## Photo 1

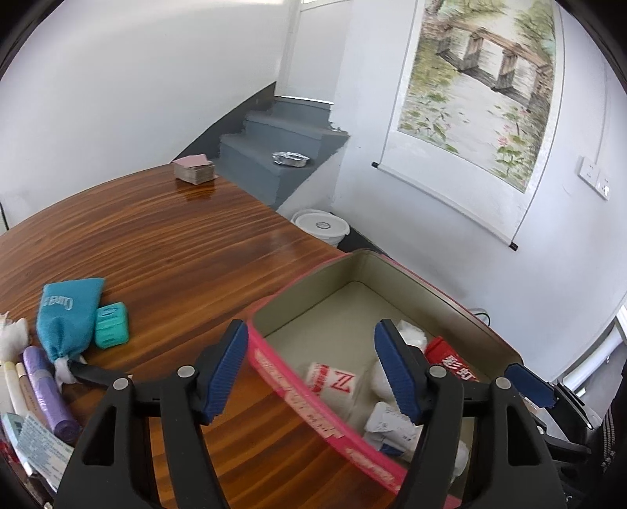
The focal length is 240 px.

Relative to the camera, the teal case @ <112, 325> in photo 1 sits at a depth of 17.9 centimeters.
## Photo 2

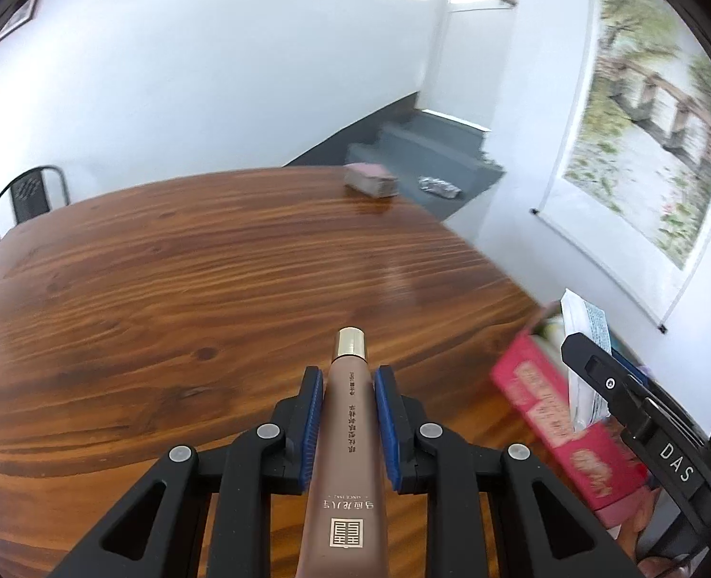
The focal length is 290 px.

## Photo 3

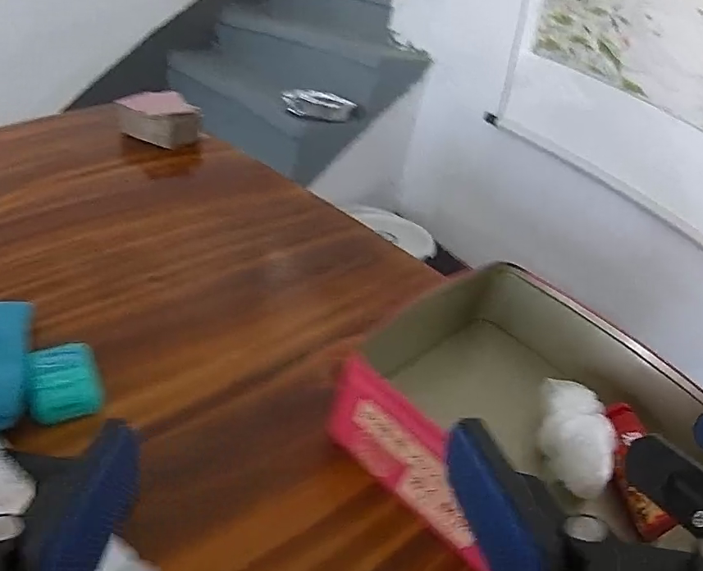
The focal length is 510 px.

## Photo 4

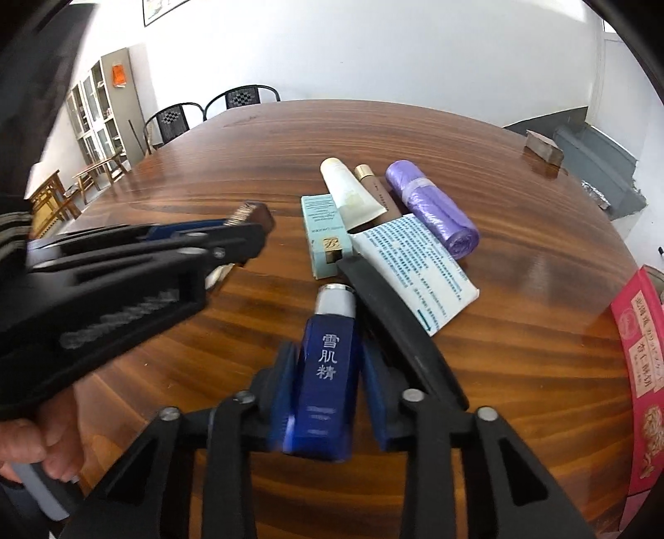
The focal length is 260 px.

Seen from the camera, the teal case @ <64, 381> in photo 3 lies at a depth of 24.3 centimeters.
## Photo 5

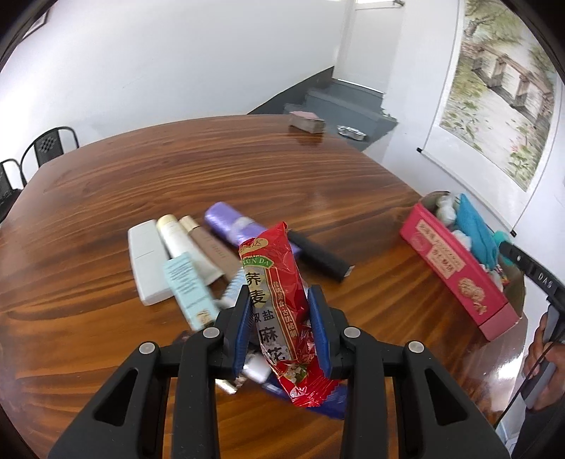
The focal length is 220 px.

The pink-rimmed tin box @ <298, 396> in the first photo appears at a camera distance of 14.7 centimeters.
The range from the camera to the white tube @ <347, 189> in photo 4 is 19.8 centimeters.
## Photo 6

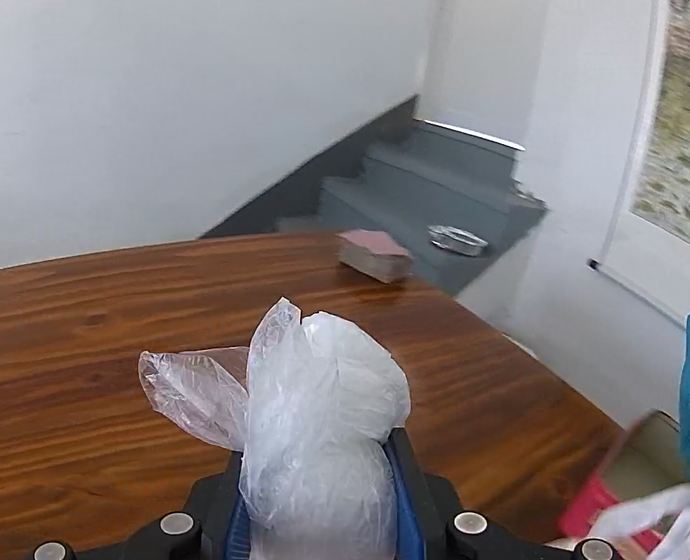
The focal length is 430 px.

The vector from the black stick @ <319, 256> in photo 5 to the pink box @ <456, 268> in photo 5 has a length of 19.4 centimeters.
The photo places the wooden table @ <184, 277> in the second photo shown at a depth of 29.5 centimeters.
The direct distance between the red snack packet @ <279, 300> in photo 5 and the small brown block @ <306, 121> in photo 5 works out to 59.8 centimeters.
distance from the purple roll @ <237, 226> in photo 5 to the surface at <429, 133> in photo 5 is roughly 136.1 centimeters
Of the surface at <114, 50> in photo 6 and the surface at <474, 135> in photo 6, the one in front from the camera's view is the surface at <114, 50> in photo 6.
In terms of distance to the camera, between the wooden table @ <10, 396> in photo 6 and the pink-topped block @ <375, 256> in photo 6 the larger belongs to the pink-topped block.
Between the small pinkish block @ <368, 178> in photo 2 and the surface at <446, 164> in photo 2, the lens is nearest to the small pinkish block @ <368, 178> in photo 2.
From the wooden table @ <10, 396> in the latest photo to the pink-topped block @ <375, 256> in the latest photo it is 50.1 centimeters.
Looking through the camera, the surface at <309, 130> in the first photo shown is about 120.9 centimeters away.
